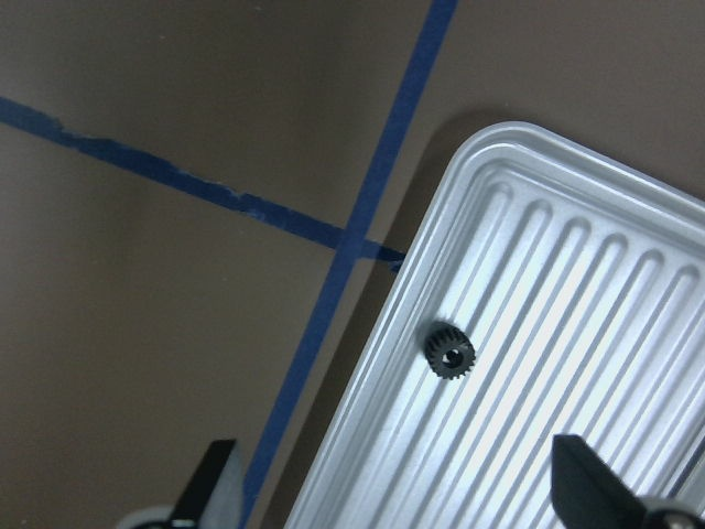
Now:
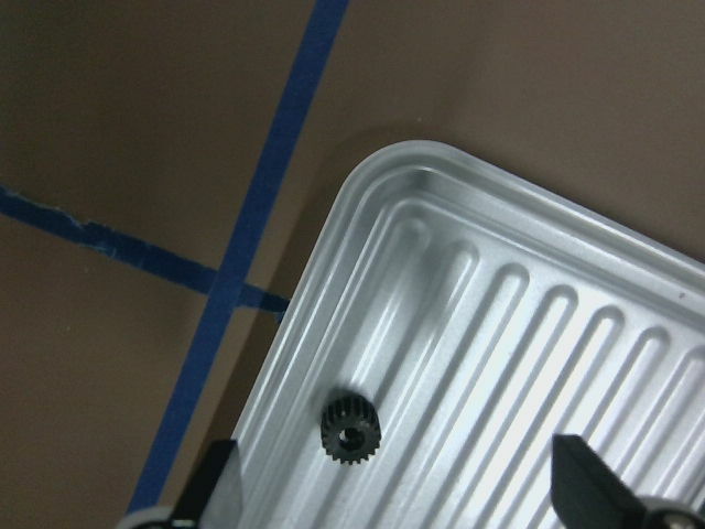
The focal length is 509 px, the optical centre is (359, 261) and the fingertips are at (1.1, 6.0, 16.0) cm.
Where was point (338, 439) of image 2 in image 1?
[442, 359]
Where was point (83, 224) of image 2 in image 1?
[240, 195]
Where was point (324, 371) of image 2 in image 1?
[427, 308]
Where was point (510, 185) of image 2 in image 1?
[580, 155]
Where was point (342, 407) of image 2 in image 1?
[444, 334]
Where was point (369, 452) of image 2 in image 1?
[466, 369]
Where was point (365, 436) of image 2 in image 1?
[463, 356]
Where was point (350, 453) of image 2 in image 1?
[452, 370]
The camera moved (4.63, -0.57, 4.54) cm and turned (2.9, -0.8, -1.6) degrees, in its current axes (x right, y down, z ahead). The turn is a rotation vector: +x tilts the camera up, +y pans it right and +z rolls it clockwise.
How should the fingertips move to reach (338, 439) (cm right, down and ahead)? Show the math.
Same point in image 1: (442, 359)
Lens distortion: small
Without the rotation = (442, 359) rotated by (-2.9, 0.8, 1.6) degrees = (447, 389)
Disparity in x = 447 - 338 = 109 px
Pixels from centre = 447 - 359 = 88 px
Depth = (focal length × move right - pixels from centre × move ahead) / disparity = (509 × 4.63 - 88 × 4.54) / 109 = (2356.67 - 399.52) / 109 = 1957.15 / 109 = 18.0 cm
Right of the camera = (x - centre x) × depth / focal length = (338 - 359) × 18.0 / 509 = -0.7 cm
Down from the camera = (y - centre y) × depth / focal length = (439 - 261) × 18.0 / 509 = 6.3 cm
From the fingertips = (right, down, depth) - fingertips = (-0.7, 6.3, 18.0) - (1.1, 6.0, 16.0) = (-1.8, 0.3, 2.0) cm
Is that point where the fingertips would close? no
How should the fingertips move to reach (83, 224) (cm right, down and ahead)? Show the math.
Same point in image 1: (240, 195)
Lens distortion: small
Without the rotation = (240, 195) rotated by (-2.9, 0.8, 1.6) degrees = (250, 218)
Disparity in x = 250 - 83 = 167 px
Pixels from centre = 250 - 359 = -109 px
Depth = (focal length × move right - pixels from centre × move ahead) / disparity = (509 × 4.63 - (-109) × 4.54) / 167 = (2356.67 - (-494.86)) / 167 = 2851.53 / 167 = 17.1 cm
Right of the camera = (x - centre x) × depth / focal length = (83 - 359) × 17.1 / 509 = -9.3 cm
Down from the camera = (y - centre y) × depth / focal length = (224 - 261) × 17.1 / 509 = -1.2 cm
From the fingertips = (right, down, depth) - fingertips = (-9.3, -1.2, 17.1) - (1.1, 6.0, 16.0) = (-10.4, -7.2, 1.1) cm
Is that point where the fingertips would close? no
